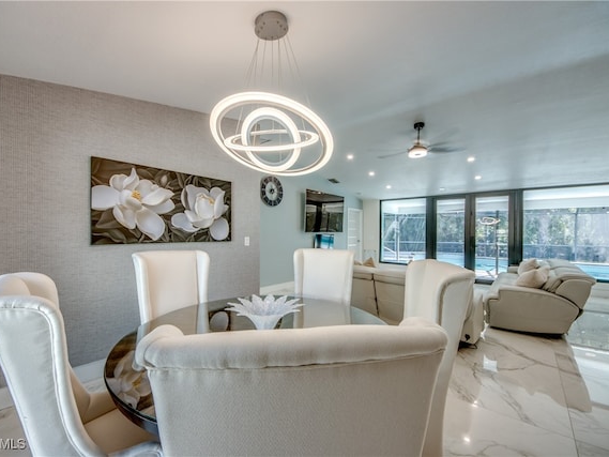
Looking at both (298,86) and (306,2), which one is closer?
(306,2)

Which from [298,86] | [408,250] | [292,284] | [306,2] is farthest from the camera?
[408,250]

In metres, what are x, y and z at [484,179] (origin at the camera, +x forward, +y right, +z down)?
(5.68, 3.67, -1.01)

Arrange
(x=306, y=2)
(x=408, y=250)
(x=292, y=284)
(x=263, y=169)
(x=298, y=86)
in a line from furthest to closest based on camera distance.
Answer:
(x=408, y=250), (x=292, y=284), (x=298, y=86), (x=263, y=169), (x=306, y=2)

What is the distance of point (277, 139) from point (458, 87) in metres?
2.11

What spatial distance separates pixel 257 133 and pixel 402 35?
42.9 inches

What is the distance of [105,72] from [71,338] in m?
2.05

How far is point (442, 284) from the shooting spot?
104cm

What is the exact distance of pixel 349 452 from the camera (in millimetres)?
475

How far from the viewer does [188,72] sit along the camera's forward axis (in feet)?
6.67

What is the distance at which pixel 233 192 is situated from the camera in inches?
124

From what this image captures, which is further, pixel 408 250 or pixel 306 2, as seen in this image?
pixel 408 250

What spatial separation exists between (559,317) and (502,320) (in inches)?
20.5

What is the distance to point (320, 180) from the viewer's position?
637 cm

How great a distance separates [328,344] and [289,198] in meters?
5.38

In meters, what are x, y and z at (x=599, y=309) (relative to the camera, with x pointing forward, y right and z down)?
(4.59, 4.80, 1.33)

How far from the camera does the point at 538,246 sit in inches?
252

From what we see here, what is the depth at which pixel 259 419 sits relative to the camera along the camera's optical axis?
1.40 ft

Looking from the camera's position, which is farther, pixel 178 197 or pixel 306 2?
pixel 178 197

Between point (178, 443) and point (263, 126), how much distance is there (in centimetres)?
335

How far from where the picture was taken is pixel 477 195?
23.1ft

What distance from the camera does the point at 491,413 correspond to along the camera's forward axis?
188cm

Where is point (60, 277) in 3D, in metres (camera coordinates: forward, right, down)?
(1.99, -1.88, 0.38)
